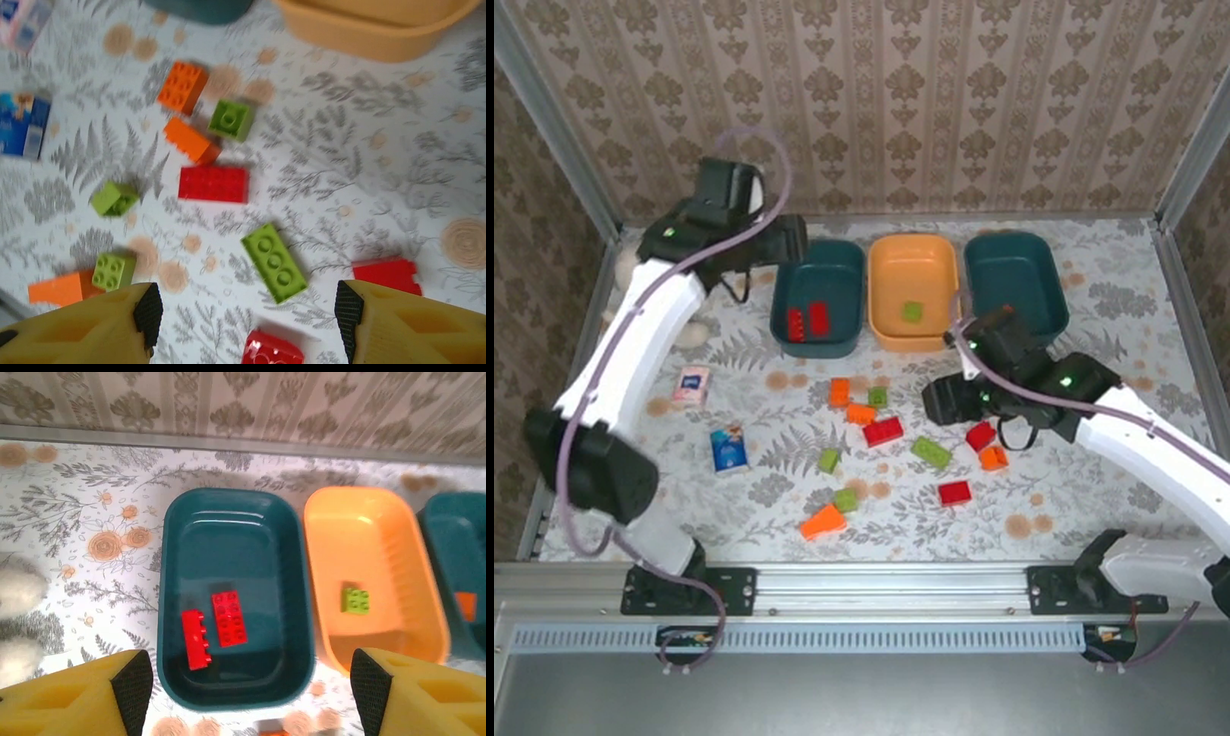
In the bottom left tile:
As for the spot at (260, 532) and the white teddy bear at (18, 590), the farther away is the spot at (260, 532).
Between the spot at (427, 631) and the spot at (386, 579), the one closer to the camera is the spot at (427, 631).
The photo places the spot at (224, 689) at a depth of 34.1 centimetres.
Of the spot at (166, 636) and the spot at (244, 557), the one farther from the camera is the spot at (244, 557).
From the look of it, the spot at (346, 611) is 39.2 centimetres from the camera.
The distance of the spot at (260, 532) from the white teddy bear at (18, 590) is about 29.0 centimetres.
